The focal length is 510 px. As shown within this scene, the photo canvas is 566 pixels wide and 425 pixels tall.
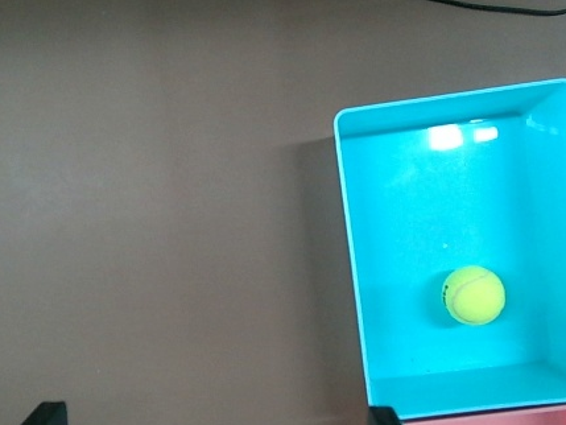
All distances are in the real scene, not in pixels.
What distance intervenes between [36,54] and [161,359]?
0.415m

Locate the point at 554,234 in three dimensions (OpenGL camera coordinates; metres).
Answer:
(0.303, -0.025, -0.583)

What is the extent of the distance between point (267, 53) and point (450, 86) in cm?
22.3

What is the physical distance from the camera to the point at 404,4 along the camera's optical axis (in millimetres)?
626

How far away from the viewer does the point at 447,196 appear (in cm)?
62.1

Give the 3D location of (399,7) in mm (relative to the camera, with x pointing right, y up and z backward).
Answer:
(138, 245, -626)

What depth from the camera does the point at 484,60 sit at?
624 mm

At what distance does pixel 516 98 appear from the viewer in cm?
55.6

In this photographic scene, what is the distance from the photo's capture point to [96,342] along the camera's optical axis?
24.64 inches

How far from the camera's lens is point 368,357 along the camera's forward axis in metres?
0.620

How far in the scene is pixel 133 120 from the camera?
629 millimetres

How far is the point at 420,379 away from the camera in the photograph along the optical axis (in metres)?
0.608

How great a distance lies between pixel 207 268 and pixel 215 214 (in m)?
0.067

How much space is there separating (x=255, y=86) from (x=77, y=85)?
22.4 cm

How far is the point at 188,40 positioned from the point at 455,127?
34.1 centimetres

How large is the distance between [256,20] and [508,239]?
15.81 inches

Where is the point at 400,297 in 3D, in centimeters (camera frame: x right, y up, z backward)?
(14.1, -10.3, -62.1)

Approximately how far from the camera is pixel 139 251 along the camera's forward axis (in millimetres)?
627
